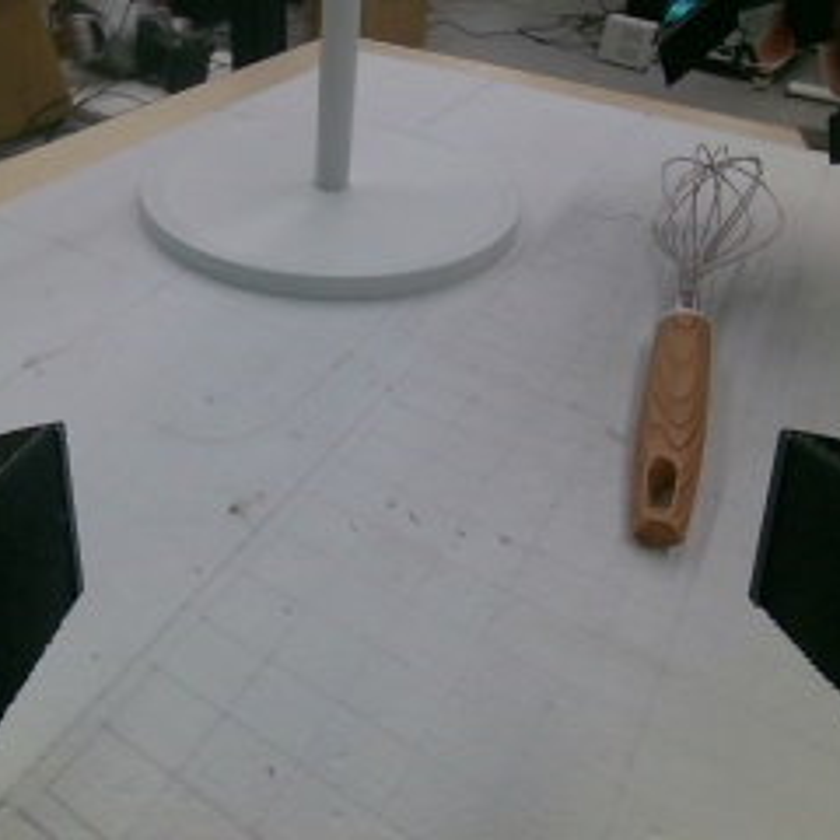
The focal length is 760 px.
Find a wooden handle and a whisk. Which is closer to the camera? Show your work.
Wooden handle: pixel (677, 386), depth: about 28.6 cm
Whisk: pixel (712, 232), depth: about 43.5 cm
Compare the depths: 28.6 < 43.5
Closer to the camera: wooden handle
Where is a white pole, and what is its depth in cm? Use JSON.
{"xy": [337, 99], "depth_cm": 39.3}
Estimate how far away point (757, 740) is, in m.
0.20
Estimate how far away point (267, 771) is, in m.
0.19
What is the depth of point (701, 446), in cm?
27.2
